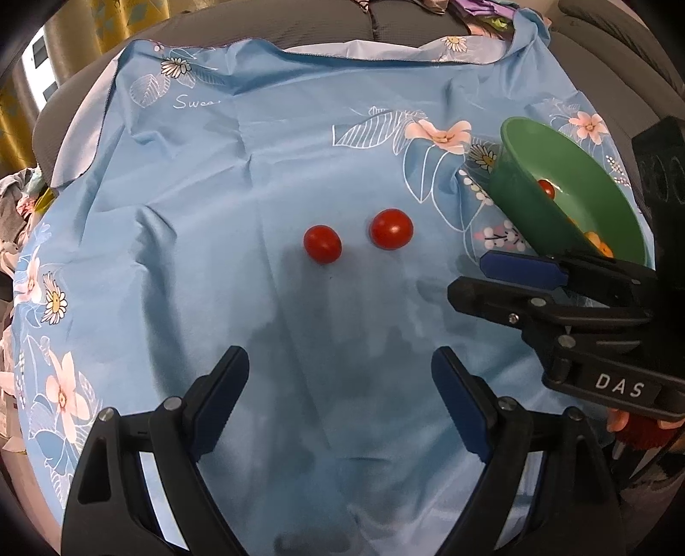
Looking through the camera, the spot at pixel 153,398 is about 11.6cm away.
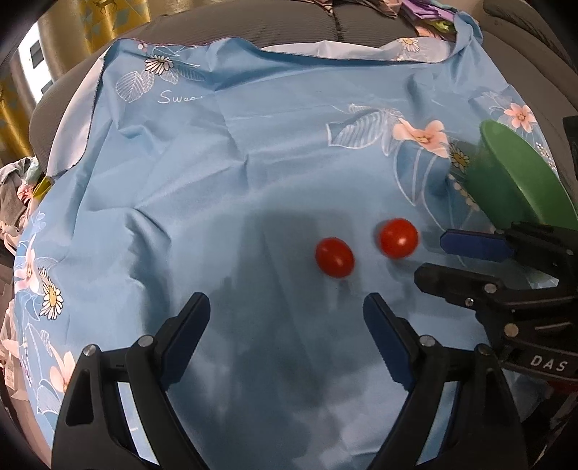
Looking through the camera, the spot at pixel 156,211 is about 16.7cm away.
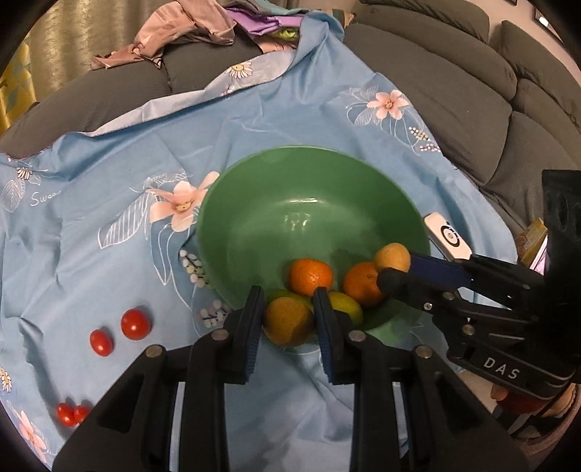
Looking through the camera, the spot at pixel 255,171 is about 22.8cm away.
